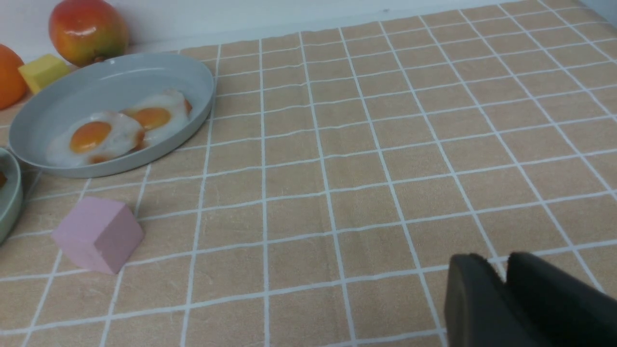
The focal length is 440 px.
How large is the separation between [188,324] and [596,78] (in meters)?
0.390

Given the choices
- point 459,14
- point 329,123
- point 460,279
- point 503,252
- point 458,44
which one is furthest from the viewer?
point 459,14

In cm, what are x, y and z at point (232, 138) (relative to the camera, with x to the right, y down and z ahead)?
(-7.5, -3.8, 38.2)

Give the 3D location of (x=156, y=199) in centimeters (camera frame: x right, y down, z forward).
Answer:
(-12.3, 1.4, 33.6)

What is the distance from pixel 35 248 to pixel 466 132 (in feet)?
1.099

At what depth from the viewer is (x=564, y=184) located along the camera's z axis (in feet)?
0.998

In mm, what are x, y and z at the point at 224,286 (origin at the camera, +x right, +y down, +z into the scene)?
(-58, 65, 273)

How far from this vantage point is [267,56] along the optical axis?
0.485 meters

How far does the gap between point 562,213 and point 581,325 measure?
0.767 ft

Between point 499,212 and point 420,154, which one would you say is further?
point 420,154

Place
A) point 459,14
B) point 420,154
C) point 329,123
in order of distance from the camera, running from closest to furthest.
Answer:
point 420,154 → point 329,123 → point 459,14

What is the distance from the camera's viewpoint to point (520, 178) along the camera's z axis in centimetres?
31.2

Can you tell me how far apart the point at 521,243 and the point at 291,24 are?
0.386 meters

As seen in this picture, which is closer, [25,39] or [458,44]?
[458,44]

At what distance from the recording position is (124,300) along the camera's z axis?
27.2cm

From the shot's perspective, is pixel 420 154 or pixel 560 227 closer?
pixel 560 227

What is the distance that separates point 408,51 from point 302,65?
11.1 centimetres

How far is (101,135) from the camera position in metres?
0.378

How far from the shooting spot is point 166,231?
0.310m

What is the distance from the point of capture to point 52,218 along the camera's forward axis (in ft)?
1.089

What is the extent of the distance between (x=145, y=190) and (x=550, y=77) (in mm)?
364

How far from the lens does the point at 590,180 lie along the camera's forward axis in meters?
0.304

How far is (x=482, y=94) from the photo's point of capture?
389 millimetres
